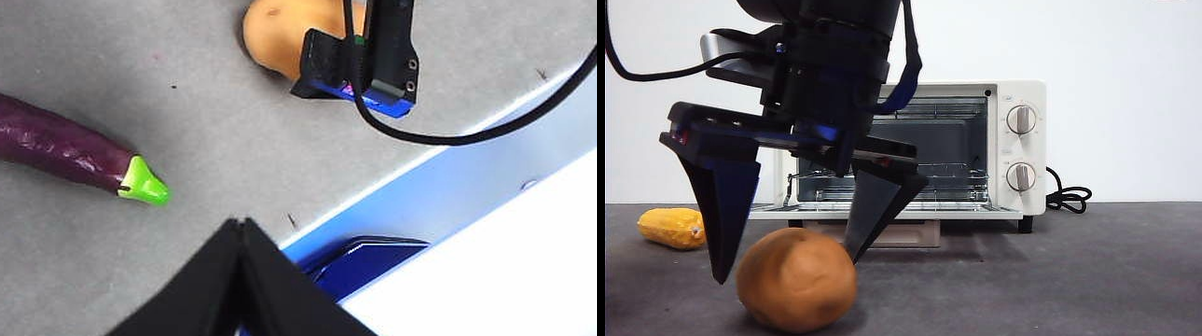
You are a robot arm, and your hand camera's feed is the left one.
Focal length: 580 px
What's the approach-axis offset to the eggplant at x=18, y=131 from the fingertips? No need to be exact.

19 centimeters.

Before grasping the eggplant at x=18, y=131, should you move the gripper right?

No.

